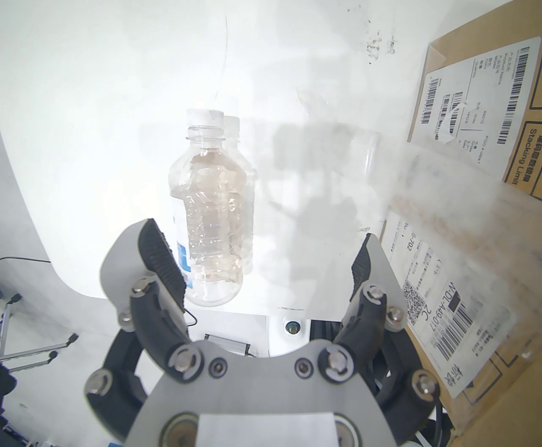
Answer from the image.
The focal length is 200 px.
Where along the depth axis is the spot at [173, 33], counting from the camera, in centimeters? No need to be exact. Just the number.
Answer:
16
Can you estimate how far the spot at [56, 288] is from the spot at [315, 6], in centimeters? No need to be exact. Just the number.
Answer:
173
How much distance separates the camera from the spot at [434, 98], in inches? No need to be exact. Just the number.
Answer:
6
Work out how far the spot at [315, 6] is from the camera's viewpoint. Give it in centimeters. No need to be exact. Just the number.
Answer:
15
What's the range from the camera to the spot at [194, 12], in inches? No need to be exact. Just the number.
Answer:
6
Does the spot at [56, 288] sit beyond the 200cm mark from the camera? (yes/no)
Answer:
no
